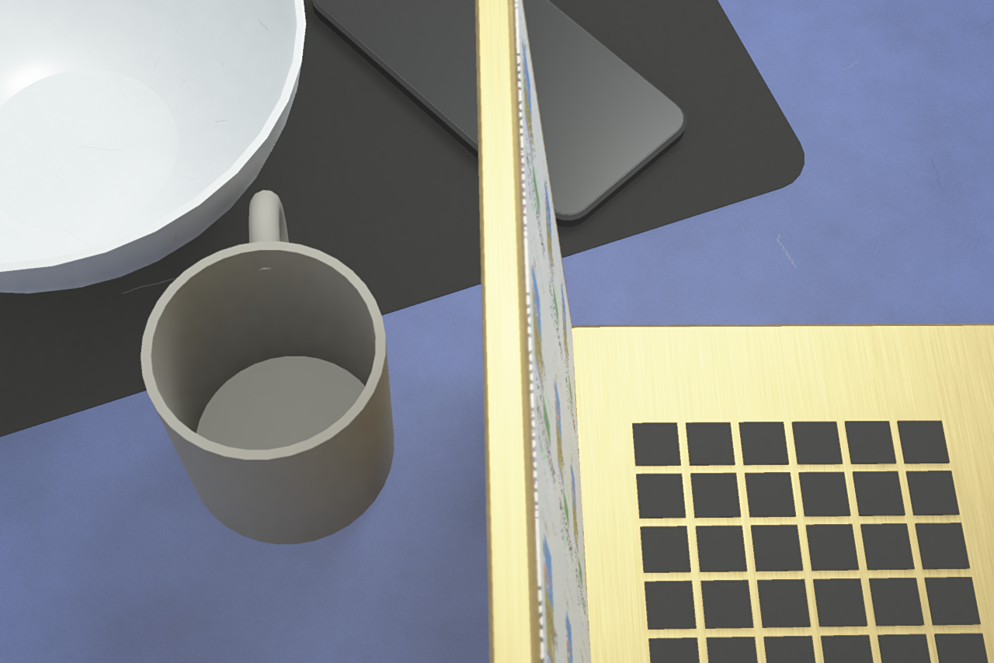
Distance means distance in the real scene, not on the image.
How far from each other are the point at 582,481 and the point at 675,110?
16.6 cm

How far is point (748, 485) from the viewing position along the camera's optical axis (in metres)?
0.450

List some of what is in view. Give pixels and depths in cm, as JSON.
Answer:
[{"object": "mug", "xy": [273, 383], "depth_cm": 46.9}]

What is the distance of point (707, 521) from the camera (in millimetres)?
444

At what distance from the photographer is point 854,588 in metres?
0.435

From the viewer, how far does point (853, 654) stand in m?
0.425

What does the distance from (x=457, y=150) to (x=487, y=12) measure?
24.5 cm

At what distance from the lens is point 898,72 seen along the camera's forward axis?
0.549m

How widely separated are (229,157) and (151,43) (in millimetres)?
71

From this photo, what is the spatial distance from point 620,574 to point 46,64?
12.07 inches

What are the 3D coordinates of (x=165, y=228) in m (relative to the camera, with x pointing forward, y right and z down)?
(0.417, -0.106, -0.033)

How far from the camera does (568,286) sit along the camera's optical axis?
0.497 m

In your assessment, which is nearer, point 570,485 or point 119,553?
point 570,485

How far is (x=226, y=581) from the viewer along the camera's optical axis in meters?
0.441

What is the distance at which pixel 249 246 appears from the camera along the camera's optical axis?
0.405 m

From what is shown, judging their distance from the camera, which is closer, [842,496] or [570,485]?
[570,485]

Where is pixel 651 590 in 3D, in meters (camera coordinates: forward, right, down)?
(0.432, 0.051, 0.086)

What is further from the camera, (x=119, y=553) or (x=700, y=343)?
(x=700, y=343)
